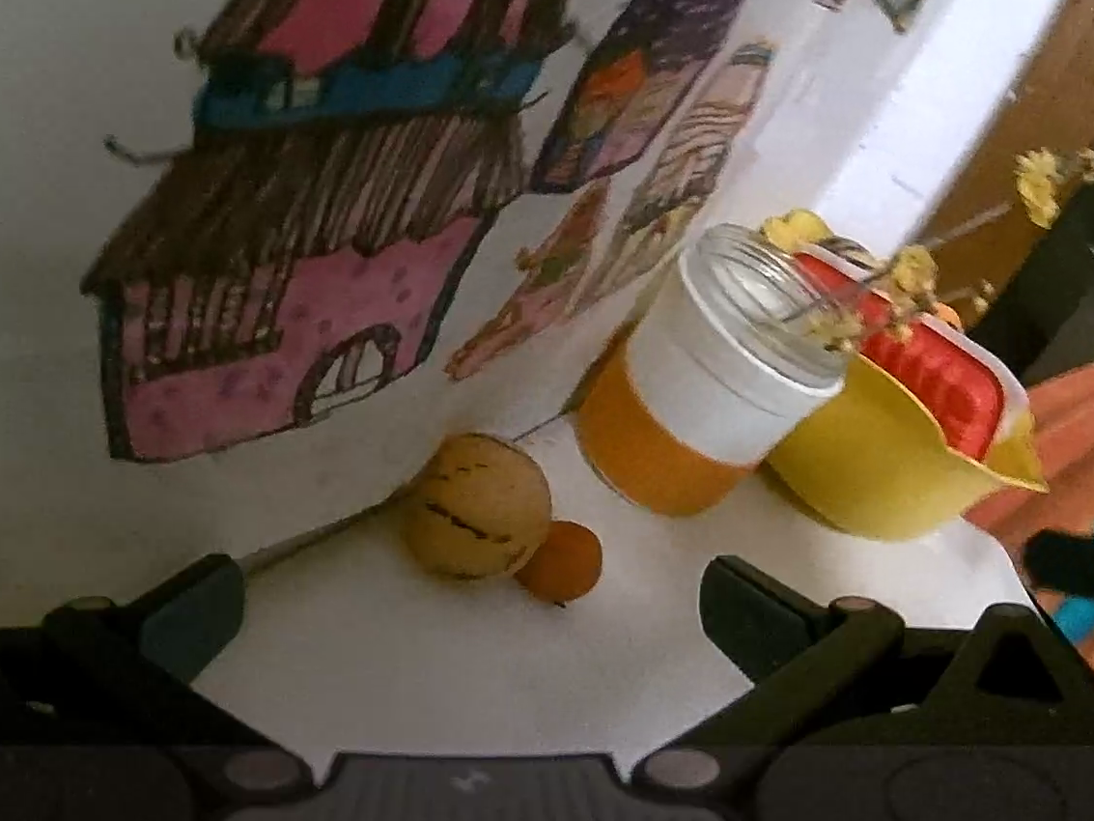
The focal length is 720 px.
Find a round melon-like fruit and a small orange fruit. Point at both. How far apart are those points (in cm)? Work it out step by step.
Round melon-like fruit: at (478, 508), depth ≈ 21.2 cm
Small orange fruit: at (565, 561), depth ≈ 23.7 cm
Offset in the image plane ≈ 3.7 cm
Depth offset = 23.7 - 21.2 = 2.5 cm
Straight-line distance = √(offset in the image plane² + depth offset²) = √(3.7² + 2.5²) = 4.5 cm
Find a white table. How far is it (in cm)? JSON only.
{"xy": [563, 675], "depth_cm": 22.7}
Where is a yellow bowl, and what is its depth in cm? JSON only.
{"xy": [891, 463], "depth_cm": 29.4}
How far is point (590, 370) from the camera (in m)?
0.306
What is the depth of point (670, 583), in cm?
27.9
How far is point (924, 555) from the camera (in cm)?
38.4
